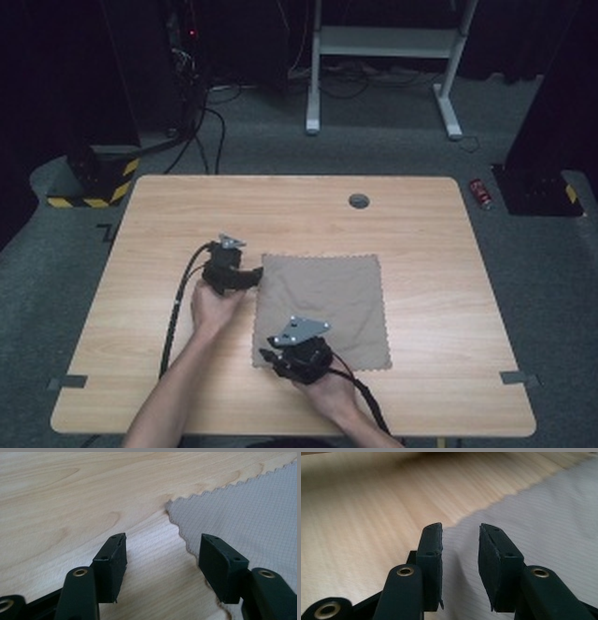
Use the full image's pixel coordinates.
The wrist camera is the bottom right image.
When point (354, 540) and point (321, 470) are compared by camera distance, the farther is point (321, 470).
When point (461, 484) and point (453, 583) are compared by camera distance, the farther is point (461, 484).
Judging by eye, point (335, 553) is 137 mm from the camera.
The z-distance from the camera to point (382, 587) is 124 mm.
In camera coordinates, point (511, 537) has a depth of 143 mm.
As the crow flies, point (321, 470) to point (461, 484) is 131 mm.
